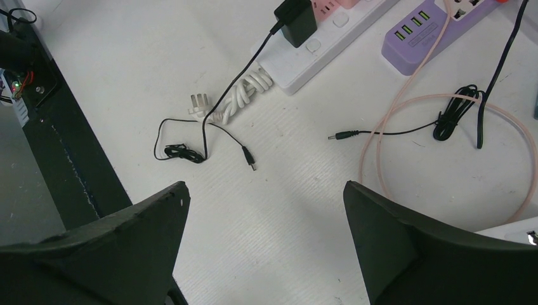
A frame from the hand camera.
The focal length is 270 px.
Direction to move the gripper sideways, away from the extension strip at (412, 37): left.
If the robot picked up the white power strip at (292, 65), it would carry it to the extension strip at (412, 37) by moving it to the right in the frame.
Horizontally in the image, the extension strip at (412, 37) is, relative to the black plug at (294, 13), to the right.
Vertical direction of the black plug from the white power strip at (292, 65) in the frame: up
